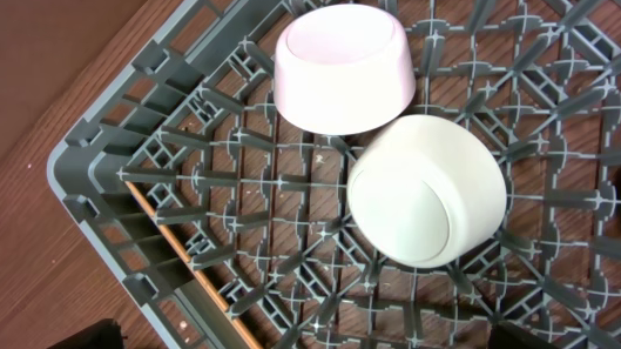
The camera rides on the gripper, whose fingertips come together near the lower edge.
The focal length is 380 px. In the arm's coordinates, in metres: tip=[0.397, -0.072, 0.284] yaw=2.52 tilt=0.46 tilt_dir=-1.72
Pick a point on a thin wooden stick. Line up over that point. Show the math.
Thin wooden stick: pixel (243, 331)
Going straight down, the gripper lands at: (363, 239)
Error right in the picture ≈ -0.123 m
Error up in the picture ≈ -0.104 m
Picture right, in the arm's axes = (cos(yaw), sin(yaw)) = (cos(2.52), sin(2.52)) = (-0.813, 0.582)
Picture up, in the arm's axes = (-sin(yaw), cos(yaw)) = (-0.582, -0.813)
Move = error right · picture right + error up · picture up = -0.123 · (-0.813, 0.582) + (-0.104) · (-0.582, -0.813) = (0.161, 0.013) m
Target = tip + move = (0.397, -0.072) + (0.161, 0.013) = (0.558, -0.059) m
Distance to move = √(0.161² + 0.013²) = 0.162 m
Lined up to begin with (within 0.02 m)? 0.162 ≥ 0.02, so no
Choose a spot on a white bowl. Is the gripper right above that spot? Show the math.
White bowl: pixel (426, 186)
Going straight down, the gripper lands at: (363, 239)
Error right in the picture ≈ 0.044 m
Error up in the picture ≈ 0.041 m
Picture right, in the arm's axes = (cos(yaw), sin(yaw)) = (cos(2.52), sin(2.52)) = (-0.813, 0.582)
Picture up, in the arm's axes = (-sin(yaw), cos(yaw)) = (-0.582, -0.813)
Move = error right · picture right + error up · picture up = 0.044 · (-0.813, 0.582) + 0.041 · (-0.582, -0.813) = (-0.060, -0.008) m
Target = tip + move = (0.397, -0.072) + (-0.060, -0.008) = (0.337, -0.080) m
Distance to move = √((-0.060)² + (-0.008)²) = 0.061 m
Lined up (within 0.02 m)? 0.061 ≥ 0.02, so no
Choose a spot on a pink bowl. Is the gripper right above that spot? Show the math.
Pink bowl: pixel (345, 73)
Going straight down, the gripper lands at: (363, 239)
Error right in the picture ≈ -0.011 m
Error up in the picture ≈ 0.120 m
Picture right, in the arm's axes = (cos(yaw), sin(yaw)) = (cos(2.52), sin(2.52)) = (-0.813, 0.582)
Picture up, in the arm's axes = (-sin(yaw), cos(yaw)) = (-0.582, -0.813)
Move = error right · picture right + error up · picture up = -0.011 · (-0.813, 0.582) + 0.120 · (-0.582, -0.813) = (-0.061, -0.104) m
Target = tip + move = (0.397, -0.072) + (-0.061, -0.104) = (0.336, -0.176) m
Distance to move = √((-0.061)² + (-0.104)²) = 0.121 m
Lined up (within 0.02 m)? 0.121 ≥ 0.02, so no
